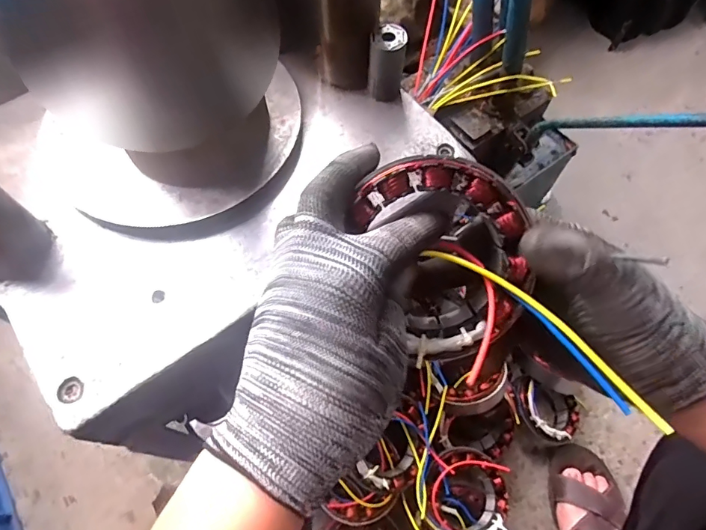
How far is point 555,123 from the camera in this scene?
1.863 ft

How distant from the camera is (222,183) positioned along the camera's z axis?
460 mm

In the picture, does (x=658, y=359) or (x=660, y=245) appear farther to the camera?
(x=660, y=245)

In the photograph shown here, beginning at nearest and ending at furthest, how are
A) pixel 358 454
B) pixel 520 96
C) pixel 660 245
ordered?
pixel 358 454 < pixel 520 96 < pixel 660 245

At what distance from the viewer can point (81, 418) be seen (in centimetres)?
38.0

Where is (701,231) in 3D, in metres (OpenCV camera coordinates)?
(0.740, -0.071, 0.992)

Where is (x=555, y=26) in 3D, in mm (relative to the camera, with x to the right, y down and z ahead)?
(546, -644, 1251)

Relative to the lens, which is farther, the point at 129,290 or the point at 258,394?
the point at 129,290

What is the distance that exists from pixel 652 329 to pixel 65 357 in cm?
43.7

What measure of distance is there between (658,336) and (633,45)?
4.270ft

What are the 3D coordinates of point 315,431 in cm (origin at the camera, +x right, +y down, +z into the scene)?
(-1.7, 7.4, 20.6)

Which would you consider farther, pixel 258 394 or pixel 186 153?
pixel 186 153

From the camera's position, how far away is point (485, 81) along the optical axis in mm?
608

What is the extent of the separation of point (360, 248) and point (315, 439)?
9.0cm

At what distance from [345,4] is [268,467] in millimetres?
431

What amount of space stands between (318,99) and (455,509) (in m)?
0.552

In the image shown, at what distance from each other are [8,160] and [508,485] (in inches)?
32.37

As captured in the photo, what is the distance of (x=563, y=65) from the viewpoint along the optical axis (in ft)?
3.965

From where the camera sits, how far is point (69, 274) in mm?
441

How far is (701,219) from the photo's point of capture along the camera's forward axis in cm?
100.5

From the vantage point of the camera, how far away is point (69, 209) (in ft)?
1.525

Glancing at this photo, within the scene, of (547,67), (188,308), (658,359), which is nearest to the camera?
(658,359)

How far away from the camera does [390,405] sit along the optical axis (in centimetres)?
22.2
